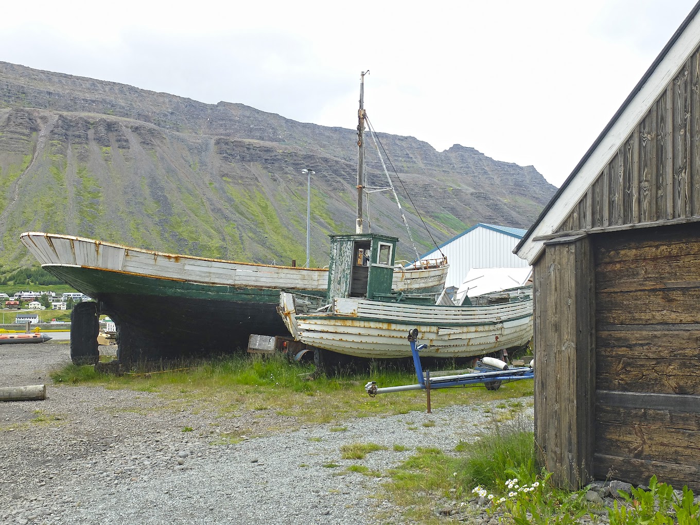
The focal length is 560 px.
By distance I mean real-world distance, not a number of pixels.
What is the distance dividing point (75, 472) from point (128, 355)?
10194mm

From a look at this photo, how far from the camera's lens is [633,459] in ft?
16.3

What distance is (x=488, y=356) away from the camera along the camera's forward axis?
1563 cm

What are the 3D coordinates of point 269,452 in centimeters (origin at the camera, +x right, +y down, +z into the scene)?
(-105, 247, 733)

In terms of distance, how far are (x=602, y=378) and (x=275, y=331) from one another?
13.0m

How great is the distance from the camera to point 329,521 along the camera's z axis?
495cm

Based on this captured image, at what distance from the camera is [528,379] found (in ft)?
42.9

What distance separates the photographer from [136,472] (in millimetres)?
6547

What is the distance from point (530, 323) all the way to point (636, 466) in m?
11.7

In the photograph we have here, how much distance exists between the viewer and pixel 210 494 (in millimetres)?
5715

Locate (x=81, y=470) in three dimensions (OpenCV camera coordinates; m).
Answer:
(-3.16, 2.45, 6.64)

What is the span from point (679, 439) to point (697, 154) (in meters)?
2.39

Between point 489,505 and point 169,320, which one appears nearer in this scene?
point 489,505

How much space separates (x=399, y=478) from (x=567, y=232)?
10.0ft

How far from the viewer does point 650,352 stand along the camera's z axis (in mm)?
4973

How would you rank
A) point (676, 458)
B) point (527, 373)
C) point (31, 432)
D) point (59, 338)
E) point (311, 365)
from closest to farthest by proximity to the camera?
1. point (676, 458)
2. point (31, 432)
3. point (527, 373)
4. point (311, 365)
5. point (59, 338)

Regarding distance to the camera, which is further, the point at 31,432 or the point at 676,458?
the point at 31,432

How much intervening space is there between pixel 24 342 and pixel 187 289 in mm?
14899

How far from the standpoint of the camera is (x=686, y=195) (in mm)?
4703

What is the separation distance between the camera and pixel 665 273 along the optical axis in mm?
4941

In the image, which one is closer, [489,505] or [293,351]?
[489,505]

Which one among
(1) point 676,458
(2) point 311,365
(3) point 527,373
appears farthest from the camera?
(2) point 311,365

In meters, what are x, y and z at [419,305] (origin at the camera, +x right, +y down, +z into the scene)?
(1.63, 1.02, 13.20)
